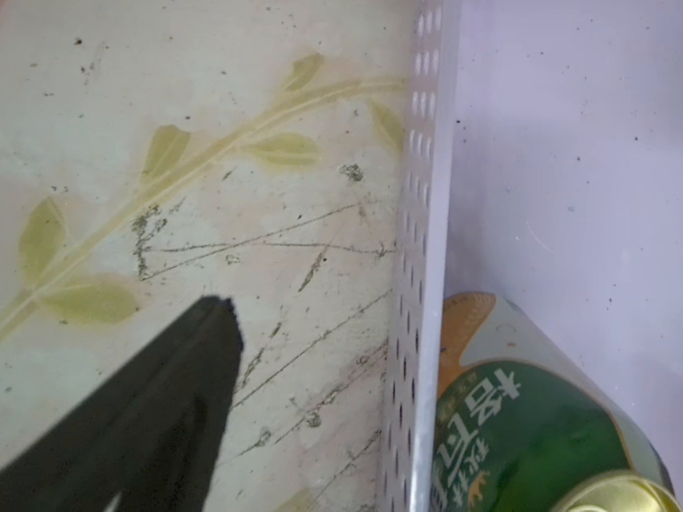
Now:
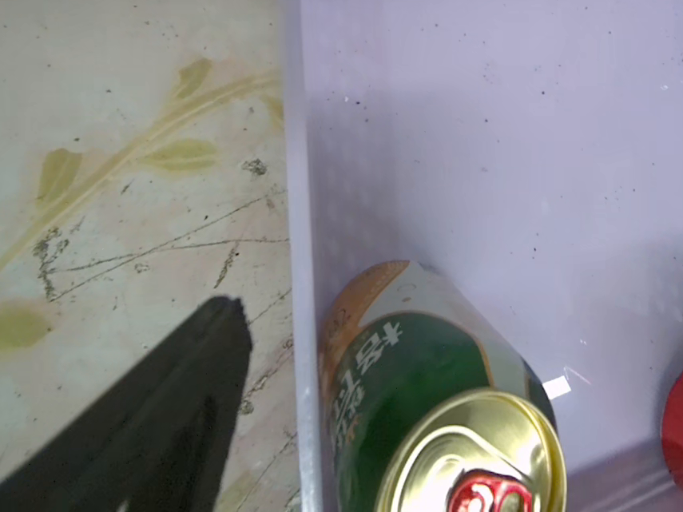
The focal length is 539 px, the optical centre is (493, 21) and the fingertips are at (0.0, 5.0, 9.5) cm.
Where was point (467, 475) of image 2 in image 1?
out of view
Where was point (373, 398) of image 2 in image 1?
[499, 458]
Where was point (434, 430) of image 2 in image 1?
[573, 508]
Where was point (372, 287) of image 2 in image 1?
[466, 320]
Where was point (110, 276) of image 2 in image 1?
[201, 263]
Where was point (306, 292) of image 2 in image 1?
[436, 322]
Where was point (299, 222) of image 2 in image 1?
[435, 243]
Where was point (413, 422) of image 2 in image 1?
[554, 499]
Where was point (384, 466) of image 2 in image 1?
out of view
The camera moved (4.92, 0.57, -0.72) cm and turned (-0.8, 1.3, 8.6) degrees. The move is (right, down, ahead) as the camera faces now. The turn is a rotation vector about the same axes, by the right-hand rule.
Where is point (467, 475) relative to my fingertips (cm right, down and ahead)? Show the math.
In image 1: out of view, so can't triangulate
Estimated depth: about 14.4 cm
Right of the camera: about -0.7 cm
Down from the camera: about 11.4 cm
From the fingertips = (right, down, depth) - fingertips = (-0.7, 11.4, 14.4) - (0.0, 5.0, 9.5) = (-0.7, 6.4, 4.9) cm
Between the fingers? no
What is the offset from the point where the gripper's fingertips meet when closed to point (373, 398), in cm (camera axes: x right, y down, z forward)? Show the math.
In image 1: (499, 458)
Lens distortion: small
With the camera's turn undone = (499, 458) rotated by (0.8, -1.3, -8.6) degrees = (551, 440)
Disparity in x = 551 - 373 = 178 px
Pixels from centre = 551 - 493 = 58 px
Depth = (focal length * move right - pixels from centre * move ahead) / disparity = (539 * 4.92 - 58 * (-0.72)) / 178 = (2651.88 - (-41.76)) / 178 = 2693.64 / 178 = 15.1 cm
Right of the camera: about -3.4 cm
Down from the camera: about 9.9 cm
From the fingertips = (right, down, depth) - fingertips = (-3.4, 9.9, 15.1) - (0.0, 5.0, 9.5) = (-3.4, 4.9, 5.6) cm
Between the fingers? no
